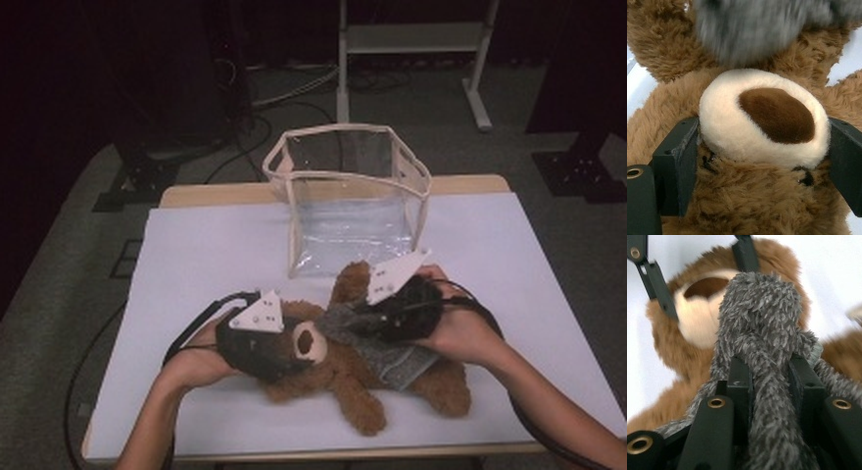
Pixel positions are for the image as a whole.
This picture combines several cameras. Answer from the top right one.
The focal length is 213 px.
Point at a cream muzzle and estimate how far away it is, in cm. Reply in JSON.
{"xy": [765, 117], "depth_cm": 8.9}
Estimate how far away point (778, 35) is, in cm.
10.7
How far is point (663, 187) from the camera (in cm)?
6.8
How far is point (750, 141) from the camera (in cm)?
8.7
